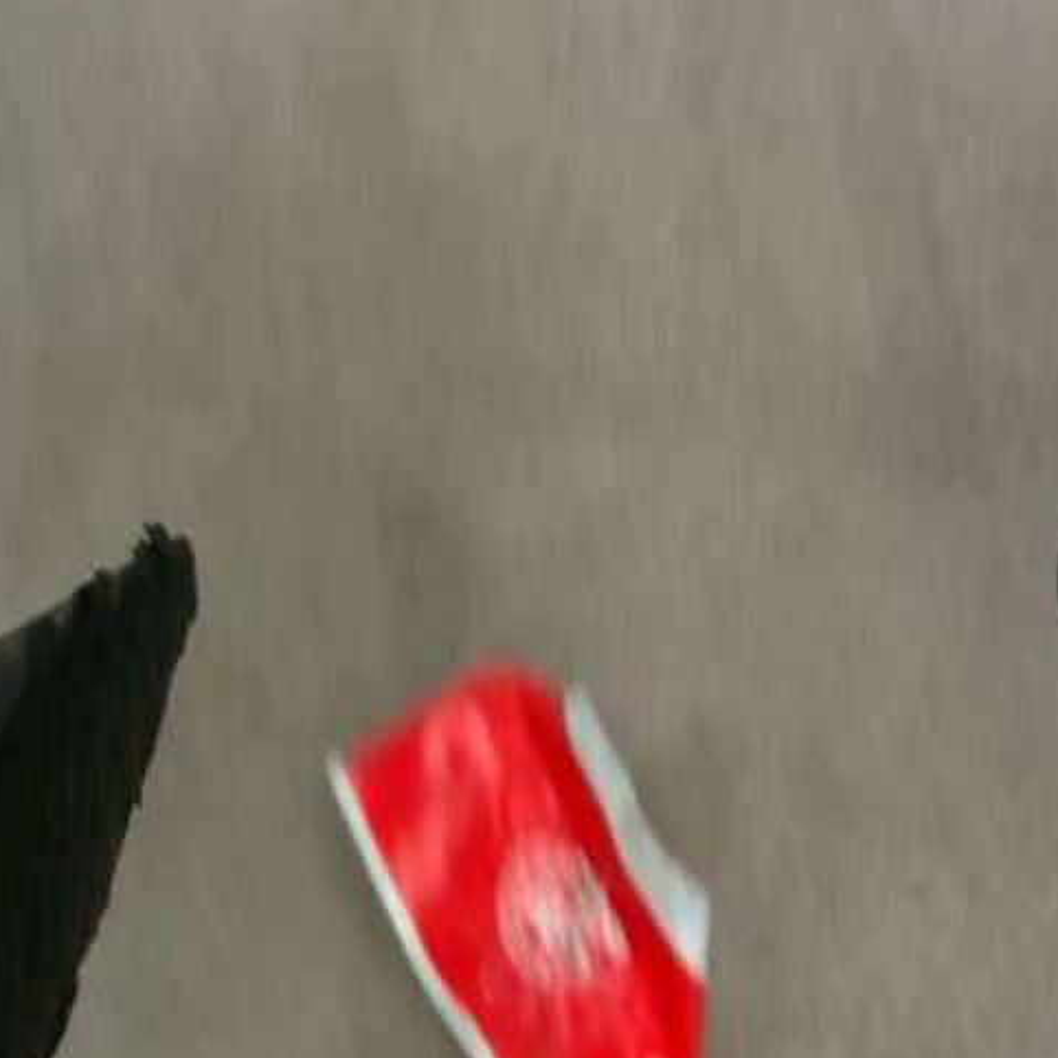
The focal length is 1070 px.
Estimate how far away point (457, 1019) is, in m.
0.39
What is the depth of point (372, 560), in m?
0.47
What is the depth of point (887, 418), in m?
0.55
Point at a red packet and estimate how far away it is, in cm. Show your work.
Pixel: (549, 923)
Edge pixels: (443, 1017), (692, 879)
Size in the image = √((692 − 443)² + (1017 − 879)²) = 285 px
True size ≈ 9.8 cm
Depth = focal length × true size / size in the image = 1070 × 9.8 / 285 = 36.8 cm
